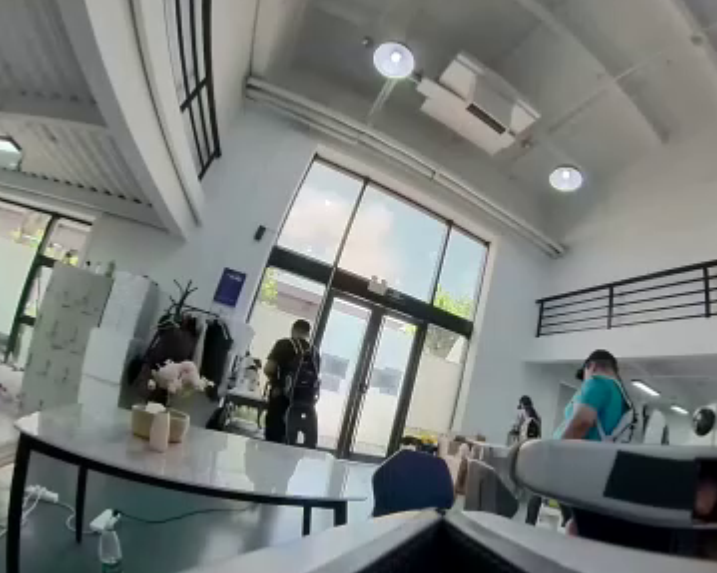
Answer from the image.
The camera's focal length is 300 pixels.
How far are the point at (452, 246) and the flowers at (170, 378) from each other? about 527.0cm
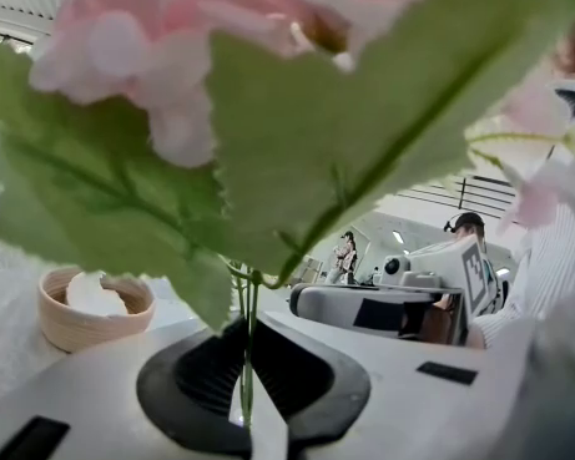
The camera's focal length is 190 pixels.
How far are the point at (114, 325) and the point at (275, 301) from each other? about 80.5cm
